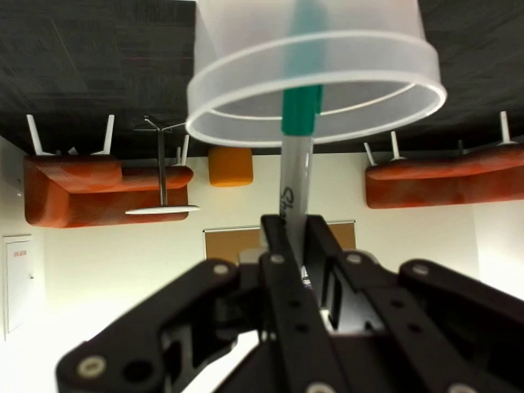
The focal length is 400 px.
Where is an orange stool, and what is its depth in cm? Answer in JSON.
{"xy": [230, 165], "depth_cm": 421.6}
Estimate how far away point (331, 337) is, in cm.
9.3
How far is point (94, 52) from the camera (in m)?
1.98
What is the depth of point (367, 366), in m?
0.09
